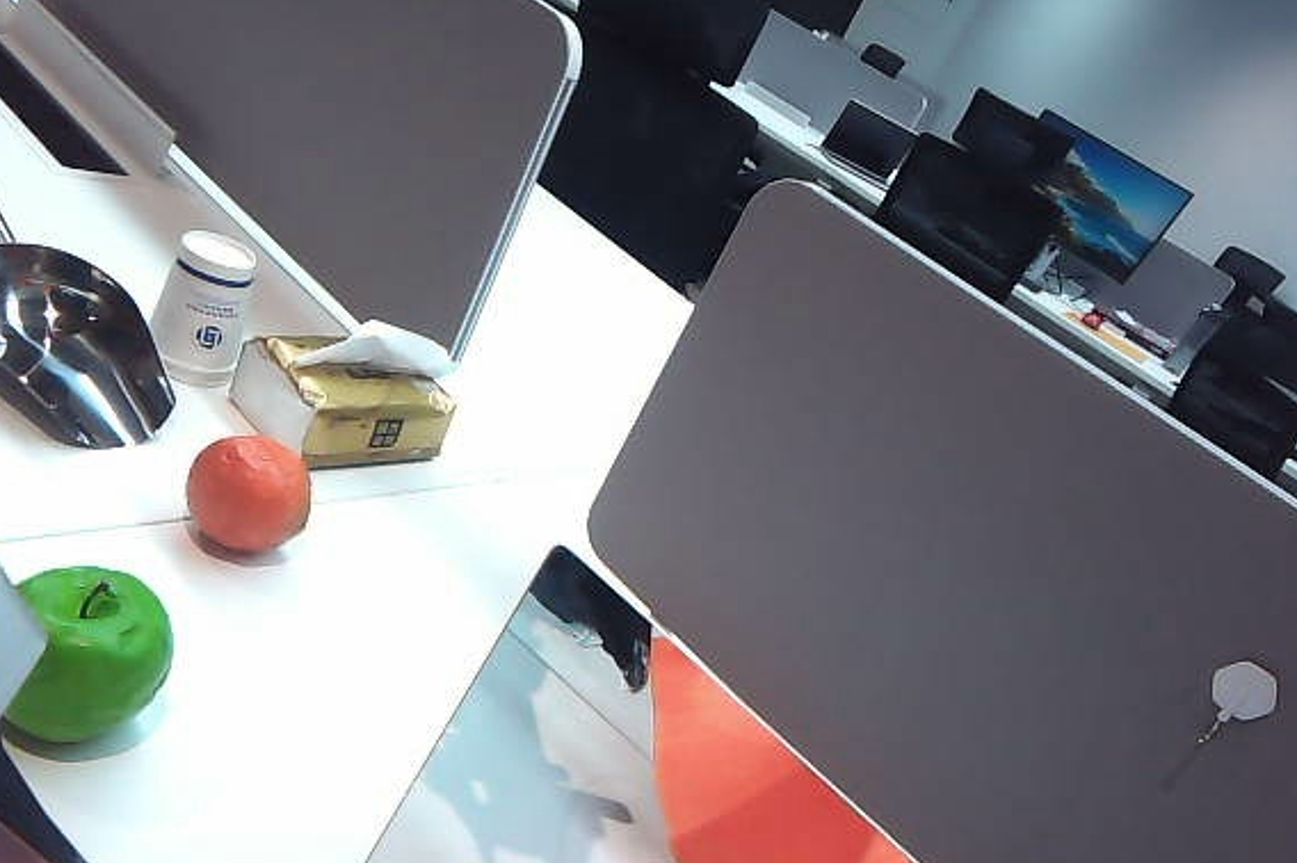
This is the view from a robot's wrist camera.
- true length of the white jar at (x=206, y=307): 113 millimeters
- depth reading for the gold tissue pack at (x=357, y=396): 772 millimeters
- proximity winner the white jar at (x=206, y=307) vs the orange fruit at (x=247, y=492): The orange fruit
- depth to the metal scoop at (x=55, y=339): 710 millimeters
